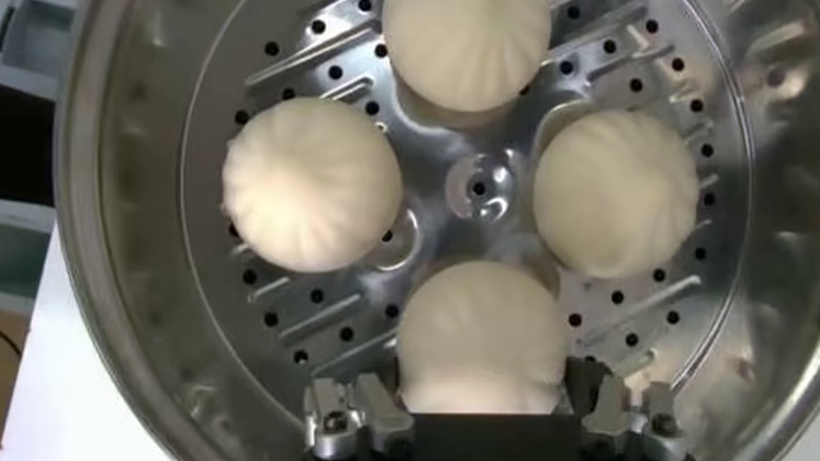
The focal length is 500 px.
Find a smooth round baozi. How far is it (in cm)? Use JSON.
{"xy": [478, 337], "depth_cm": 22.6}
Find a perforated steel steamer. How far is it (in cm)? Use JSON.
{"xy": [787, 197], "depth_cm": 21.7}
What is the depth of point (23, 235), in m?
0.836
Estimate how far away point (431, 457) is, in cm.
14.3
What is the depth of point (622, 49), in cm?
24.4
